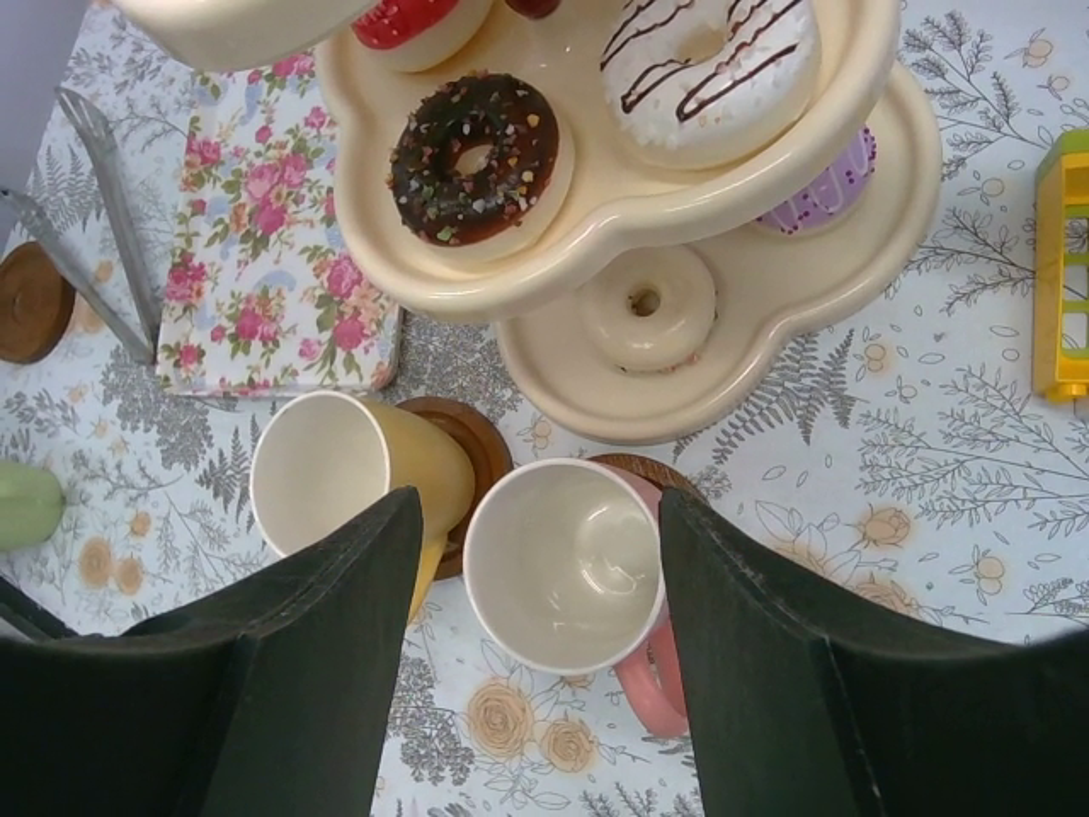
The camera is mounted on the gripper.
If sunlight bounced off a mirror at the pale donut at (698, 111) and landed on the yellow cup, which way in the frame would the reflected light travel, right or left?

left

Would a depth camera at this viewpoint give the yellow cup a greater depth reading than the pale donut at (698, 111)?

yes

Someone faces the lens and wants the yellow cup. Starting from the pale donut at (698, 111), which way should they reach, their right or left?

right

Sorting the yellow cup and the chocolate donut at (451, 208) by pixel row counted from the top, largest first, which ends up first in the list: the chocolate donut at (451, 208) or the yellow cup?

the yellow cup

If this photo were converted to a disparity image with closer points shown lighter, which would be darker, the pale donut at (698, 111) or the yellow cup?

the yellow cup

